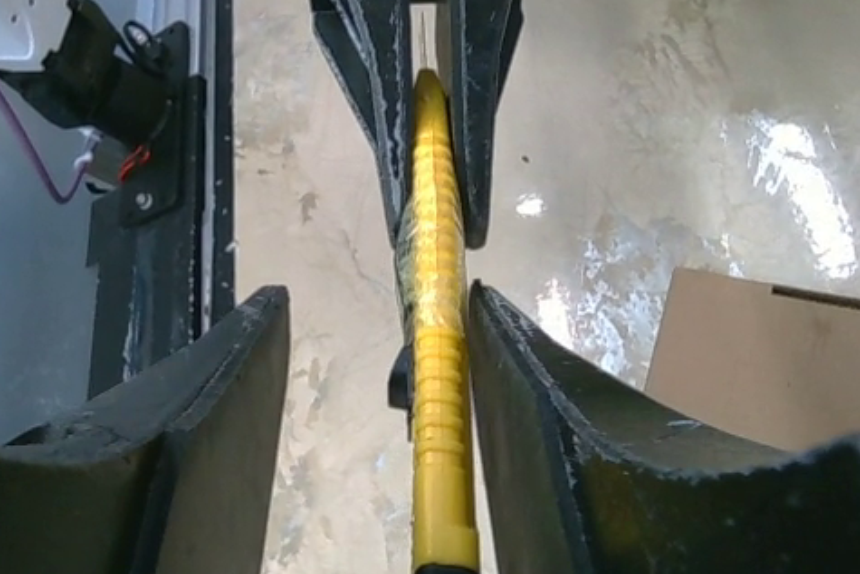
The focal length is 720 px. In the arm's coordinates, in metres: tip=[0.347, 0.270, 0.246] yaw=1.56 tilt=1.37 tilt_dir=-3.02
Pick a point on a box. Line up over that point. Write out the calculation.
Box: pixel (784, 366)
Where the gripper would land: (651, 440)
Error right in the image ≈ 0.063 m
Error up in the image ≈ 0.018 m
Image right, in the arm's axes = (cos(yaw), sin(yaw)) = (cos(1.56), sin(1.56)) = (0.011, 1.000)
Image up, in the arm's axes = (-sin(yaw), cos(yaw)) = (-1.000, 0.011)
Move = error right * image right + error up * image up = 0.063 * (0.011, 1.000) + 0.018 * (-1.000, 0.011) = (-0.017, 0.063) m
New position = tip + move = (0.347, 0.270) + (-0.017, 0.063) = (0.330, 0.333) m
Distance to move = sqrt((-0.017)^2 + 0.063^2) = 0.065 m
Lined up to begin with (within 0.02 m)? 0.065 >= 0.02, so no
